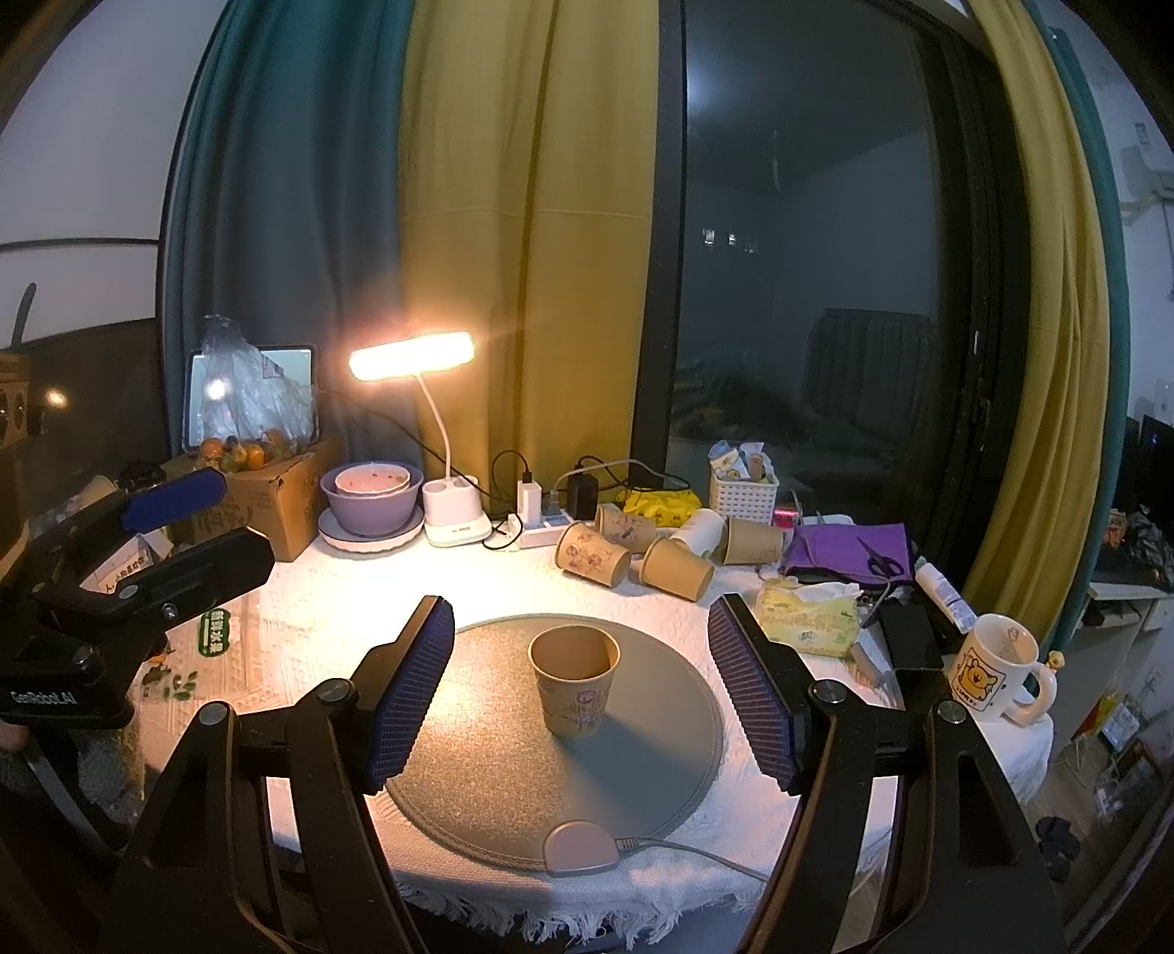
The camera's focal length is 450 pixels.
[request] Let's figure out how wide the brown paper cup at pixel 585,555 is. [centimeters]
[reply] Roughly 5.9 centimeters.
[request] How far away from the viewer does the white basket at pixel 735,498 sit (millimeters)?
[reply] Roughly 653 millimeters.
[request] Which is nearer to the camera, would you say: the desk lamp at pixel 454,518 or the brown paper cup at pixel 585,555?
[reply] The brown paper cup.
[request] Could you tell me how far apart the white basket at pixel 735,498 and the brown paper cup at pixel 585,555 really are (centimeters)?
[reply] Roughly 24.9 centimeters.
